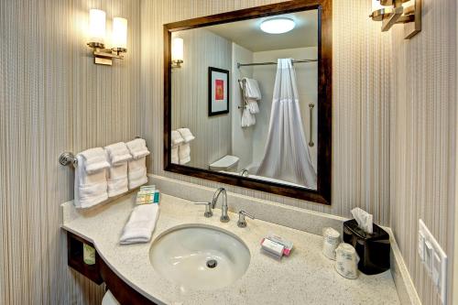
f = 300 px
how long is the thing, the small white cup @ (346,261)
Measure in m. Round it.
0.11 m
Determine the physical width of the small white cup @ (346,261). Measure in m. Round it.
0.07 m
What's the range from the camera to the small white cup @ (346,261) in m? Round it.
0.94 m
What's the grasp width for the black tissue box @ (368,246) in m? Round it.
0.11 m
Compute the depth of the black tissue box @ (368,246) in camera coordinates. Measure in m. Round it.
0.94 m
